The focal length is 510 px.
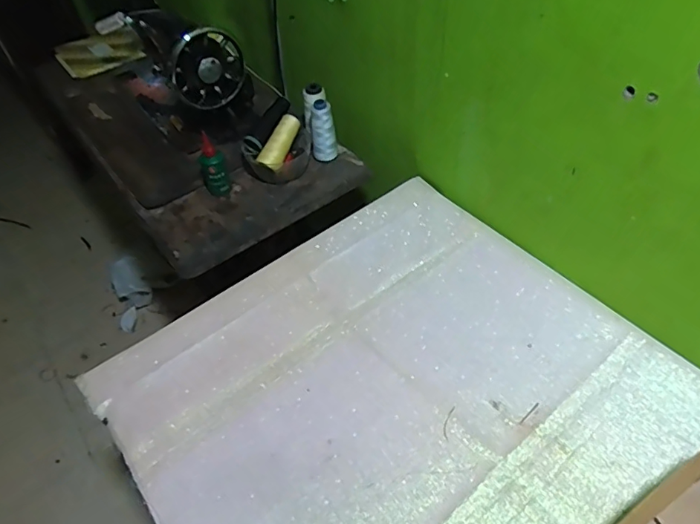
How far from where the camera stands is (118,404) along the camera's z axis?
63.9 cm

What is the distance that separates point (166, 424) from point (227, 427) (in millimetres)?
76

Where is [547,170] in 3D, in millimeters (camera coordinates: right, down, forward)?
(255, -119, 656)

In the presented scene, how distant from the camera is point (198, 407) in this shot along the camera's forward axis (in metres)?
0.635

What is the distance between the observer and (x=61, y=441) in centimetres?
134.8

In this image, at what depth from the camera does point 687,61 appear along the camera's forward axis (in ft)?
1.496

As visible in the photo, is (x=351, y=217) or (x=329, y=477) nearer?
(x=329, y=477)

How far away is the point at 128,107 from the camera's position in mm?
1020

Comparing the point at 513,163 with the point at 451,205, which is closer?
the point at 513,163

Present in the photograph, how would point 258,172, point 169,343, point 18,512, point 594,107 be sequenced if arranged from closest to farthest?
point 594,107, point 169,343, point 258,172, point 18,512

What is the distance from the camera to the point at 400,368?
0.656 metres

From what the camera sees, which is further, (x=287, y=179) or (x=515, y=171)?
(x=287, y=179)

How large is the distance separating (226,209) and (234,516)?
1.632ft

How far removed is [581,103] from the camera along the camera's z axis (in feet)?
1.868

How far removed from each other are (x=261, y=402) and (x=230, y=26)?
824 mm

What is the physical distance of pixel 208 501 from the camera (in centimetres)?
55.5

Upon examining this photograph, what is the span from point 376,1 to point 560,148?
35.6 centimetres

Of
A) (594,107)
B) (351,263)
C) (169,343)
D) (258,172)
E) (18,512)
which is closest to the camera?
(594,107)

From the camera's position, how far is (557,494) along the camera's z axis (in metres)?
0.540

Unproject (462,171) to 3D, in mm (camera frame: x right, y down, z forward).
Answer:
(180, -145, 808)

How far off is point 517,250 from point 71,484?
3.988ft

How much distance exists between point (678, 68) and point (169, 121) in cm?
82.8

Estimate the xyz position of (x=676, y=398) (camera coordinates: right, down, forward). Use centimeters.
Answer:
(38.3, 16.0, 59.4)
